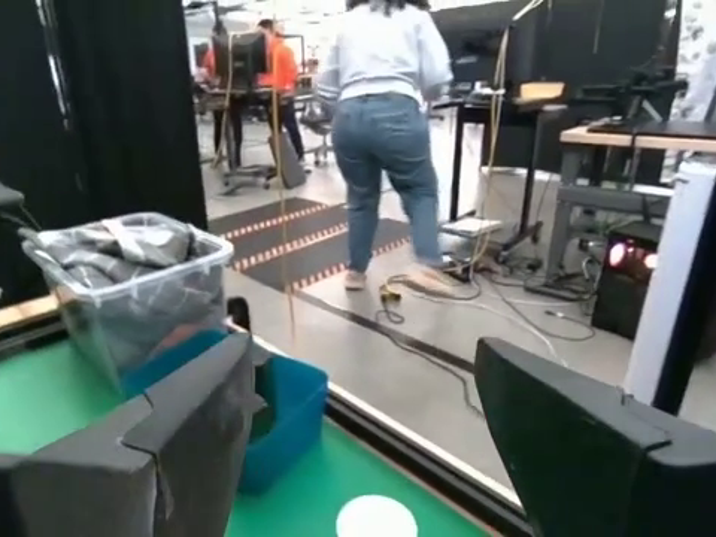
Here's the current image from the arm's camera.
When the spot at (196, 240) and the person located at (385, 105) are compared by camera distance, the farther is the person located at (385, 105).
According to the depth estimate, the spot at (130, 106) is 1.96 meters from the camera.
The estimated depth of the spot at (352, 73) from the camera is 2.07 meters.
